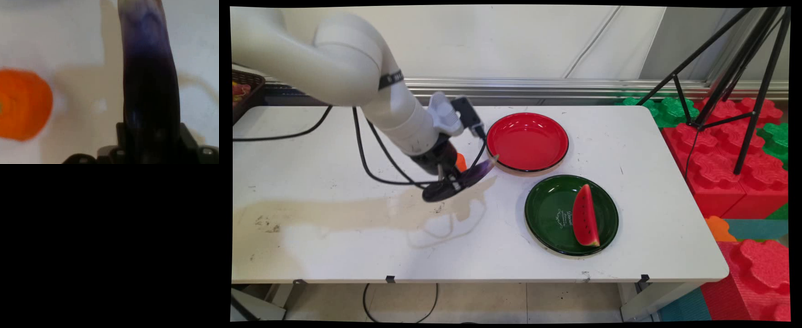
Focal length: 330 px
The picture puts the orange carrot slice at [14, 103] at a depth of 25.9 cm.
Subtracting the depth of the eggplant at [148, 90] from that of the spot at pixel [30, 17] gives 15.7 cm.
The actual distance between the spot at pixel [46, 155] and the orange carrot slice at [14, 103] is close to 7.2 cm.
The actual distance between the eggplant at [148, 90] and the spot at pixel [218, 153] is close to 3.9 cm.
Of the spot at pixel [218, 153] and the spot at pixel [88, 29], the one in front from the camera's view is the spot at pixel [218, 153].
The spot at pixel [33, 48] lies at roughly 30.9 cm from the camera.
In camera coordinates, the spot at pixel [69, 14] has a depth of 30.5 cm.
